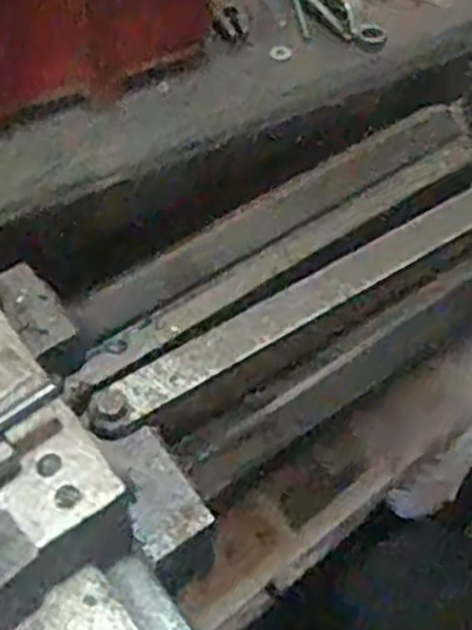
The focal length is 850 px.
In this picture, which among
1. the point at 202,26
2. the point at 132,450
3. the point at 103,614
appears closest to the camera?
the point at 103,614

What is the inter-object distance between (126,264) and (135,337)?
0.099 m

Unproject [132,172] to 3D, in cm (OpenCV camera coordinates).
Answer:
(-7.7, -10.6, 62.2)

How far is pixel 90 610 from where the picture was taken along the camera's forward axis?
14.92 inches

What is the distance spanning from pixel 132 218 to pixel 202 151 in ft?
0.271

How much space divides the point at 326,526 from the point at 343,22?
0.408 m

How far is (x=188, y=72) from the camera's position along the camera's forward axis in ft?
2.186

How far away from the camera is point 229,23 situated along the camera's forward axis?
2.269 ft

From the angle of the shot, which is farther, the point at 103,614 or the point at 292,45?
the point at 292,45

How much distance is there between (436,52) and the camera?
2.266 ft

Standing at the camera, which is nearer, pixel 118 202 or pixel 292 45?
pixel 118 202

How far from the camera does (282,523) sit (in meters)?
0.583

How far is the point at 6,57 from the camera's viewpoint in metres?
0.617

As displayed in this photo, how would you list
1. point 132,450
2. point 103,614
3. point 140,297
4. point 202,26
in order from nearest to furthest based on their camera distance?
point 103,614 → point 132,450 → point 140,297 → point 202,26

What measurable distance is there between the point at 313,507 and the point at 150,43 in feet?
1.219

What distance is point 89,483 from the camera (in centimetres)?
37.1

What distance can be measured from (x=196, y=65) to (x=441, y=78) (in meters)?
0.197

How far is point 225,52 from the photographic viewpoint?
2.237 ft

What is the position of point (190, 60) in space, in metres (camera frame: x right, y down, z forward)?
(-0.037, -0.205, 0.670)

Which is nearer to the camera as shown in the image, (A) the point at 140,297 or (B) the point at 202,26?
(A) the point at 140,297

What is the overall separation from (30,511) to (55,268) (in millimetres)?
255

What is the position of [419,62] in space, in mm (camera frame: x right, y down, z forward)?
(152, -209, 688)

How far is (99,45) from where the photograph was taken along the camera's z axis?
0.641 meters
